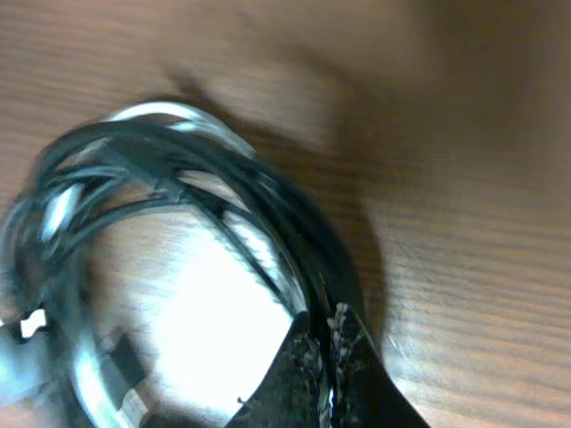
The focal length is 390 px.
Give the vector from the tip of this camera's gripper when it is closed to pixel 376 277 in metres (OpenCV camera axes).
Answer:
(0.026, -0.011, 0.044)

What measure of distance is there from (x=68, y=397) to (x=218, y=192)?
0.100 metres

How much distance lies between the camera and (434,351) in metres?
0.140

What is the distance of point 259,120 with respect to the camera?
13.5 cm

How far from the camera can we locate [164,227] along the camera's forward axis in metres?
0.147

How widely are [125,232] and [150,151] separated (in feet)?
0.117

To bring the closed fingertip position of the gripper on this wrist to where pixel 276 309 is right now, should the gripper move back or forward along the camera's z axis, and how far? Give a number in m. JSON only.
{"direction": "forward", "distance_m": 0.050}

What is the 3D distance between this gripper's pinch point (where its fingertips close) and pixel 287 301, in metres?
0.046

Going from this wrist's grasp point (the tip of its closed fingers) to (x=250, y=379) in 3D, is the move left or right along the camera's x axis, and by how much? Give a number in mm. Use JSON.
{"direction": "left", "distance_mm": 21}

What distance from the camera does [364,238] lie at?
0.448ft

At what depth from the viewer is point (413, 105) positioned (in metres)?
0.127

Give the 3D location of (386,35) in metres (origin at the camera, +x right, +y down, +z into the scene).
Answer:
(0.033, -0.059, 0.124)

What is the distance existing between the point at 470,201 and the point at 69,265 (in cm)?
14.8

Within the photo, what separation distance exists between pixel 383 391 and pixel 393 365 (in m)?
0.091

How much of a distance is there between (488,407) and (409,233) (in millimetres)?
75

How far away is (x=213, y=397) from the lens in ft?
0.511

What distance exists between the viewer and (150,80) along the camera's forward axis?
0.454ft

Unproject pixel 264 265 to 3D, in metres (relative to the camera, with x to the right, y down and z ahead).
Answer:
(-0.007, 0.019, 0.140)

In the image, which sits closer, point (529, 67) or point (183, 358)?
point (529, 67)

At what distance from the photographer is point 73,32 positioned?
13.9 cm

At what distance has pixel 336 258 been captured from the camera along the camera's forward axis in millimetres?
131

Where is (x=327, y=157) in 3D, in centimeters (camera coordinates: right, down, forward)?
(1.5, -2.0, 13.4)

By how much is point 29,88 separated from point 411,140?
13.7cm

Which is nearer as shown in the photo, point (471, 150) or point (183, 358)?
point (471, 150)
